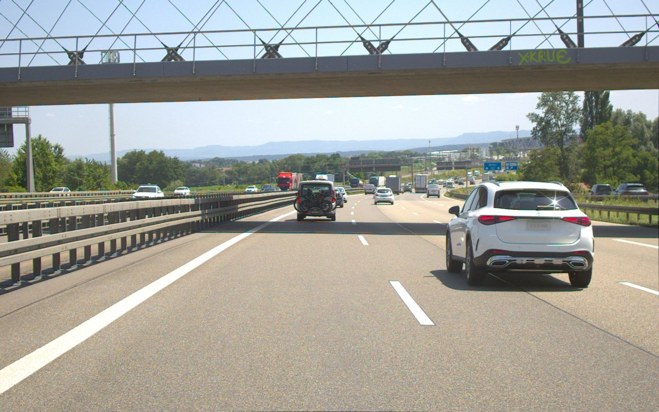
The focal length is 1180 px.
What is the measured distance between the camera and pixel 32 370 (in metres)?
9.64

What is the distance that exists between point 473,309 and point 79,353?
19.2ft

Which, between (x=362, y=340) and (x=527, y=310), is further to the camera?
(x=527, y=310)

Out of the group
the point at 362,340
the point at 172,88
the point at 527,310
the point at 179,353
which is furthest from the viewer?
the point at 172,88

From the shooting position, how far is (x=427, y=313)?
14121mm

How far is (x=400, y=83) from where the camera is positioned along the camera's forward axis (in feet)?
151

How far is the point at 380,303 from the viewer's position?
15.4 meters

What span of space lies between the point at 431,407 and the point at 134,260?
15921 millimetres

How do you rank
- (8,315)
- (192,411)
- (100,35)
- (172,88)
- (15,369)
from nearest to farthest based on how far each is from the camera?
(192,411), (15,369), (8,315), (100,35), (172,88)

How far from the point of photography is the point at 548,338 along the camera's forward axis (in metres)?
12.0

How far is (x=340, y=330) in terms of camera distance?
1258 cm

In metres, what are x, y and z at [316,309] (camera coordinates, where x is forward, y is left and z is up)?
(14.53, 0.14, -1.32)

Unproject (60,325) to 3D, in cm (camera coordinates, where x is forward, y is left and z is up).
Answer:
(1275, 289, -133)

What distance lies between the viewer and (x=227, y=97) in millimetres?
52325

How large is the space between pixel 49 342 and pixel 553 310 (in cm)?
647

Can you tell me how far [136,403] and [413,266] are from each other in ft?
48.1

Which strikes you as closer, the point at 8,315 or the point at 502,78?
the point at 8,315

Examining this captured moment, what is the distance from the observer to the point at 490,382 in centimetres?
935

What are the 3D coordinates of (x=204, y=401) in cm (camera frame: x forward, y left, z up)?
(833, 87, -140)

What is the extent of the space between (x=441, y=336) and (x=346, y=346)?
1291 millimetres

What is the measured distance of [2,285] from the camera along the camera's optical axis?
1664 cm

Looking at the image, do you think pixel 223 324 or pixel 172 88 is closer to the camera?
pixel 223 324

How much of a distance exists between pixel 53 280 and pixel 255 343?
8054mm
